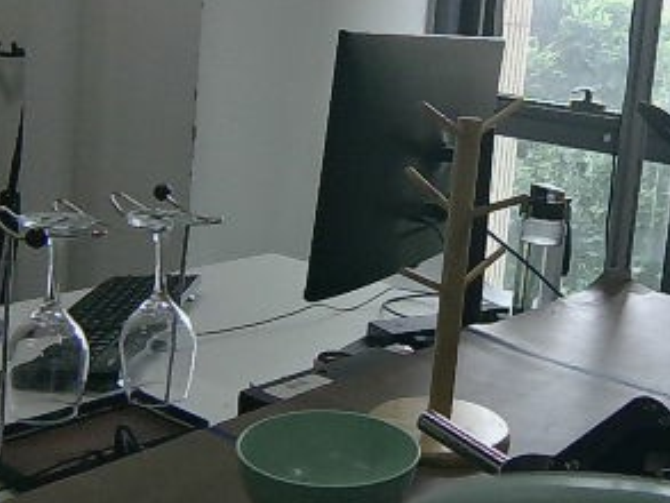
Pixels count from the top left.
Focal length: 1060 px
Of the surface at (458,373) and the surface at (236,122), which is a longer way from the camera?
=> the surface at (236,122)
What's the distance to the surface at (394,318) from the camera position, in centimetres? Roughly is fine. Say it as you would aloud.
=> one hundred sixty-four centimetres
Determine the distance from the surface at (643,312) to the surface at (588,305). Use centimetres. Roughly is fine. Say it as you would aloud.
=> eight centimetres
